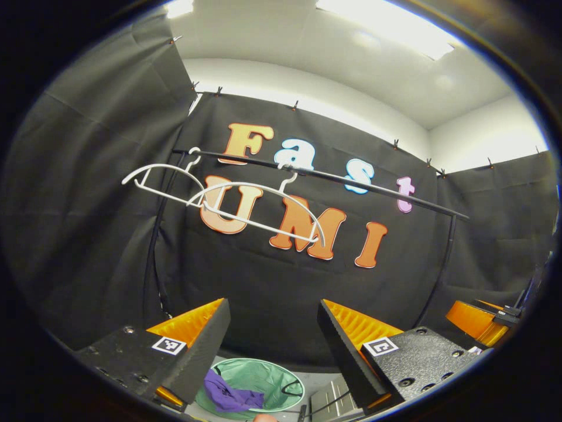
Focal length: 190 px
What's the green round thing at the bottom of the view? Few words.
A green basket
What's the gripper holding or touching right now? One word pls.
Nothing
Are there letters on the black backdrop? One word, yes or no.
Yes
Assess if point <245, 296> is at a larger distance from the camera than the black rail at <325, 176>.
yep
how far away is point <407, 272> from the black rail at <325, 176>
Best guess: 88.0 cm.
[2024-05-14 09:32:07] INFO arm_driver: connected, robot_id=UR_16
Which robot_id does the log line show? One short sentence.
The robot_id is UR_16.
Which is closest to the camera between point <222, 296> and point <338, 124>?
The nearer one is point <222, 296>.
